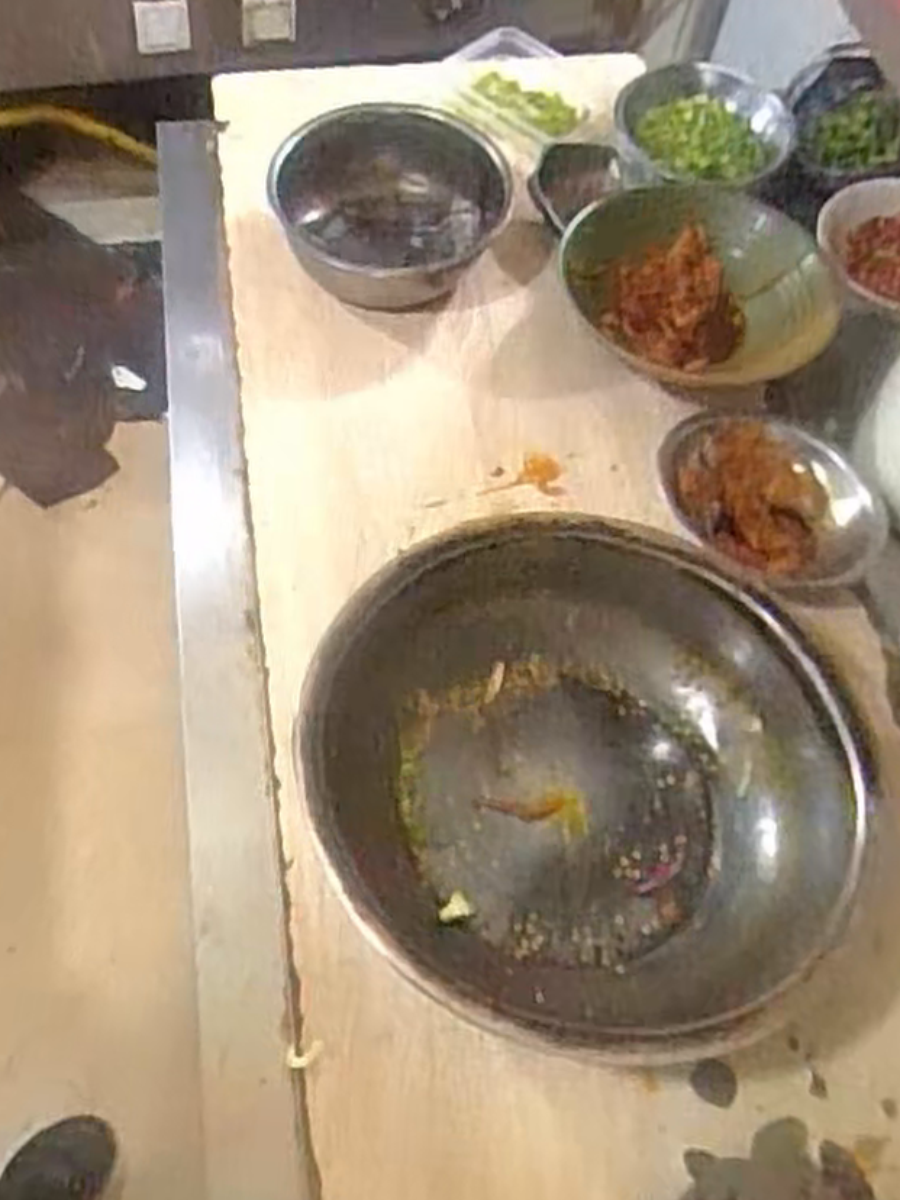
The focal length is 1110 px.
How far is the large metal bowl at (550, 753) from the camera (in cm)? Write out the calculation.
Edge pixels: (297, 778), (876, 778)
True span ≈ 36.8 cm
Span in the image = 876 - 297 = 579 px
Distance = focal length × true span / span in the image = 1110 × 36.8 / 579 = 70.5 cm
